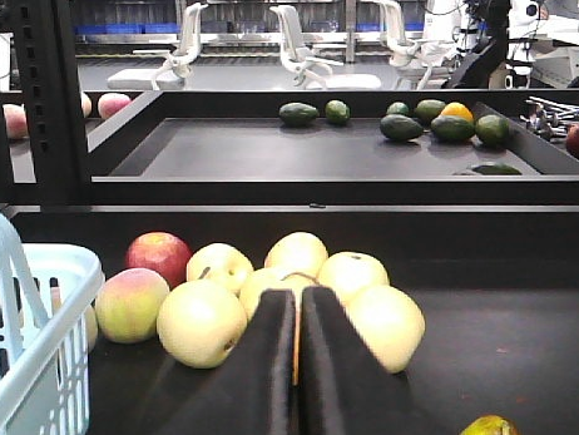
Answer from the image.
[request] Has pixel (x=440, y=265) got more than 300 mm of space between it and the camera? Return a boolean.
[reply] True
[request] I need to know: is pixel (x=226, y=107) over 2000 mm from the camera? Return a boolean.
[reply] False
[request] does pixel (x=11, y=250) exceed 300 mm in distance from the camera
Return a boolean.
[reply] True
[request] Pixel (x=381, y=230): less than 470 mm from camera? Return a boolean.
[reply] False
